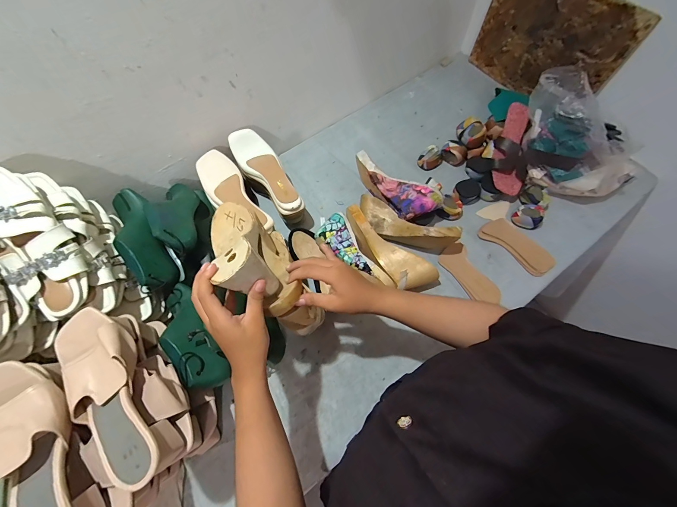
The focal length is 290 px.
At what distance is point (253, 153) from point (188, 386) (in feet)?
1.63

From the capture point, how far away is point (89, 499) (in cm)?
33.4

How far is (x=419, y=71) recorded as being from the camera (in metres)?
0.90

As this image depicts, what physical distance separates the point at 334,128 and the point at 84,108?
56.0 cm

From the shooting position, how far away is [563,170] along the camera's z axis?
2.059 feet

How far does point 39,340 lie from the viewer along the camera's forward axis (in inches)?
18.60

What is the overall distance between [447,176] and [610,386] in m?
0.68

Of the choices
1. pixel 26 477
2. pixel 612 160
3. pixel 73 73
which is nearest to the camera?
pixel 26 477

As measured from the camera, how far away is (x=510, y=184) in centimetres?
67.9

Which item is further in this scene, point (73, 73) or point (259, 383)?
point (73, 73)

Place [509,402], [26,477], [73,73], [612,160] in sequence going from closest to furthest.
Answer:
1. [509,402]
2. [26,477]
3. [73,73]
4. [612,160]

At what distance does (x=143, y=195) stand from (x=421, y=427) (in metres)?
0.71

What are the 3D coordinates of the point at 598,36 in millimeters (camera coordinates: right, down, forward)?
(566, -473, 625)

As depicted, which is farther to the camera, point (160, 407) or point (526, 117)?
point (526, 117)

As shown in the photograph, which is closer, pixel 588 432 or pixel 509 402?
pixel 588 432

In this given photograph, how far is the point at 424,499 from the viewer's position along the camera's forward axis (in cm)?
20.2

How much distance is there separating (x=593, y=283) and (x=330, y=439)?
83.7 cm

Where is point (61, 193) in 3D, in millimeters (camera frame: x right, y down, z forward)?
(-463, -100, 480)

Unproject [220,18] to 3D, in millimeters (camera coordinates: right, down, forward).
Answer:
(-204, -408, 497)

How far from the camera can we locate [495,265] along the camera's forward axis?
64.9cm

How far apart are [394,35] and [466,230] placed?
1.985 ft

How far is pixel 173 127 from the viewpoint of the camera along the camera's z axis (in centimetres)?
59.2

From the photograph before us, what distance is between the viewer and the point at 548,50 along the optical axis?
719 mm
